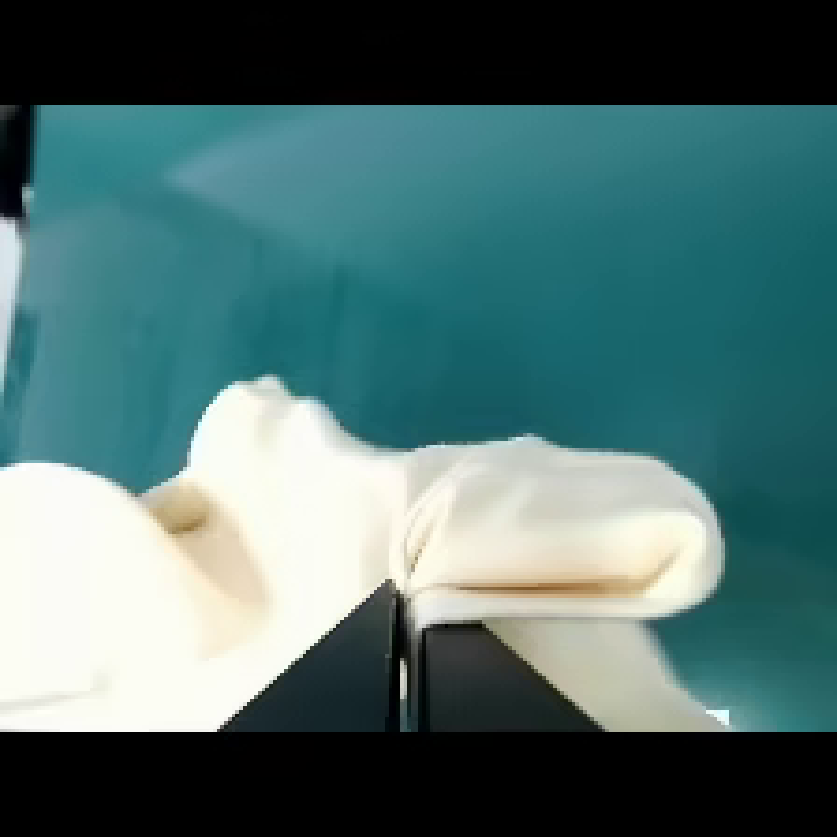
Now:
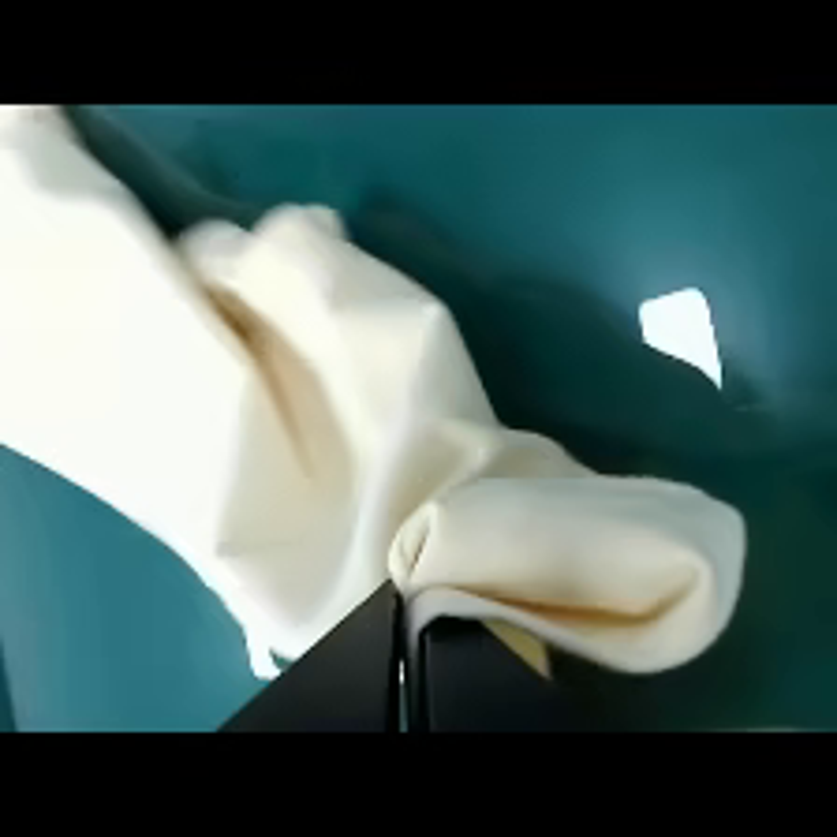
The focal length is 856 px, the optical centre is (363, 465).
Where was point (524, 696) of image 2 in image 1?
on the gripper
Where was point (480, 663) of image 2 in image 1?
on the gripper
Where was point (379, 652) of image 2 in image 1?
on the gripper
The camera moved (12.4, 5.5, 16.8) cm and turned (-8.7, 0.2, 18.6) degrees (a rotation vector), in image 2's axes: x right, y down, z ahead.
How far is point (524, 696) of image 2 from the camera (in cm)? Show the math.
Match in image 1: it moves with the camera, so can't triangulate
Depth ≈ 11.3 cm
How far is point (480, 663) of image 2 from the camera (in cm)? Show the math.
Match in image 1: it moves with the camera, so can't triangulate
Depth ≈ 12.4 cm
